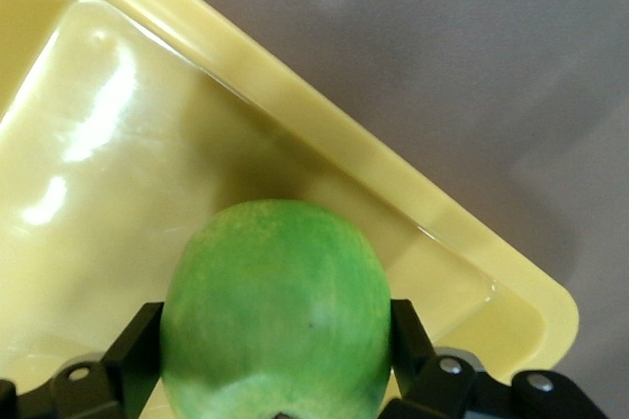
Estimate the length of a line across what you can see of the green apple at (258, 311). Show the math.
Physical size ≈ 7.2 cm
Opposite edges: (163, 311), (391, 311)
Size in pixels = 391 - 163 = 228 px
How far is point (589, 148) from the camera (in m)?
0.175
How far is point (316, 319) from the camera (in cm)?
12.2
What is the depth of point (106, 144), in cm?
16.0
